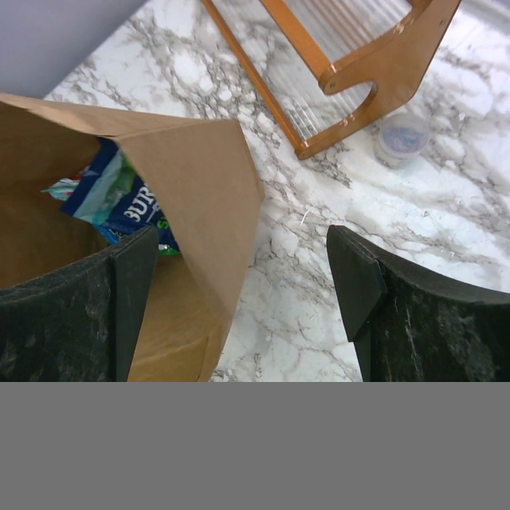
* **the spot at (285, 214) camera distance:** 45.1 centimetres
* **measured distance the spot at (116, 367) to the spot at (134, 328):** 1.6 centimetres
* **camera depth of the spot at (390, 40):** 29.2 centimetres
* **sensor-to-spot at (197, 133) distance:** 24.2 centimetres
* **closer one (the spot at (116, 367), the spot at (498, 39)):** The spot at (116, 367)
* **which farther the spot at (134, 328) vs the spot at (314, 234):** The spot at (314, 234)
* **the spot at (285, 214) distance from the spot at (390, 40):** 25.1 centimetres
